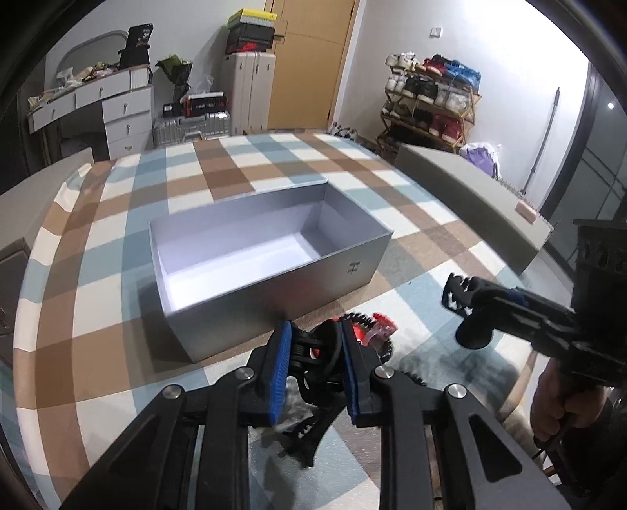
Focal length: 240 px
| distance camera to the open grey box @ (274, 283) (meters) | 0.148 |
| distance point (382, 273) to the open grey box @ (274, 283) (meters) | 0.144 |
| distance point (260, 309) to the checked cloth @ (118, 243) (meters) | 0.211 |
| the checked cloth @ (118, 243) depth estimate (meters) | 0.215 |
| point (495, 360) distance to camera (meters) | 0.192 |
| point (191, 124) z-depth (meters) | 1.061 |
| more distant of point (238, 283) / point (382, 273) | point (382, 273) |
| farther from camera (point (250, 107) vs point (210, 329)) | point (250, 107) |
